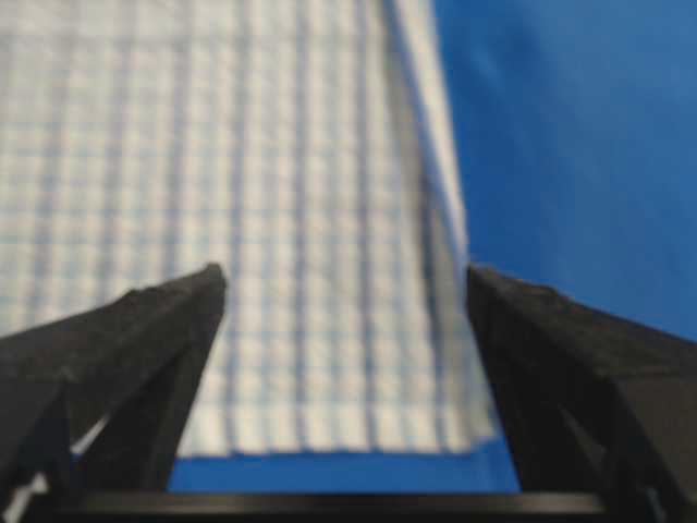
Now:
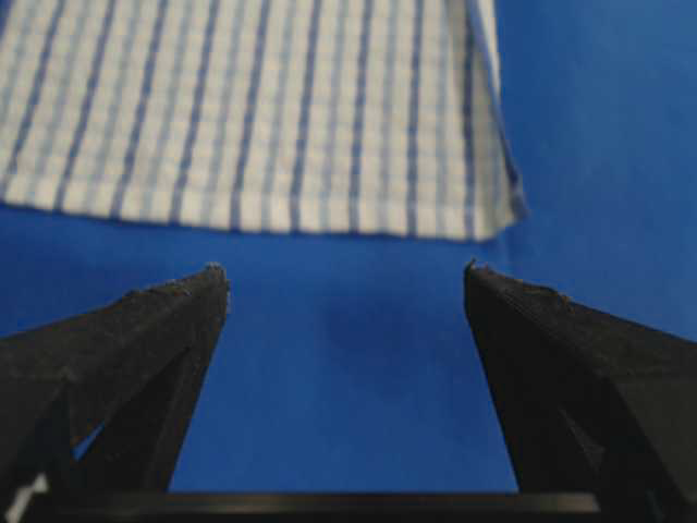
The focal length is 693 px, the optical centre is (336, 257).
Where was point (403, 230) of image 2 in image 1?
[364, 444]
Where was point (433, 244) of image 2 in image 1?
[403, 459]
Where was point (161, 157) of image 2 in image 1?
hidden
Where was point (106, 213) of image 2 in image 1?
out of view
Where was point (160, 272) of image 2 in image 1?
out of view
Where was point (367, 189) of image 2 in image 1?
[313, 390]
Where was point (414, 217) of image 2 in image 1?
[373, 425]
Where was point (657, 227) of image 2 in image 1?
hidden
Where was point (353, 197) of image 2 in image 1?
[296, 403]
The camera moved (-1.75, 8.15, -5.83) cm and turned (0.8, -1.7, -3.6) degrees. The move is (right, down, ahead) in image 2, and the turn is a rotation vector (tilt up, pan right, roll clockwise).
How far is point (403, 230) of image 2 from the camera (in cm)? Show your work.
Same point in image 1: (364, 444)
Lens distortion: small
Corrected for the turn = (364, 444) rotated by (-0.8, 1.7, 3.6) degrees = (373, 457)
Disparity in y = 457 - 230 = 227 px
Pixels from centre = 457 - 257 = 200 px
Depth = (focal length * move down - pixels from centre * move ahead) / disparity = (693 * 8.15 - 200 * (-5.83)) / 227 = (5647.95 - (-1166)) / 227 = 6813.95 / 227 = 30.0 cm
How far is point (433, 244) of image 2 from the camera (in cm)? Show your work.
Same point in image 1: (403, 459)
Lens distortion: small
Corrected for the turn = (403, 459) rotated by (-0.8, 1.7, 3.6) degrees = (411, 475)
Disparity in y = 475 - 244 = 231 px
Pixels from centre = 475 - 257 = 218 px
Depth = (focal length * move down - pixels from centre * move ahead) / disparity = (693 * 8.15 - 218 * (-5.83)) / 231 = (5647.95 - (-1270.94)) / 231 = 6918.89 / 231 = 30.0 cm
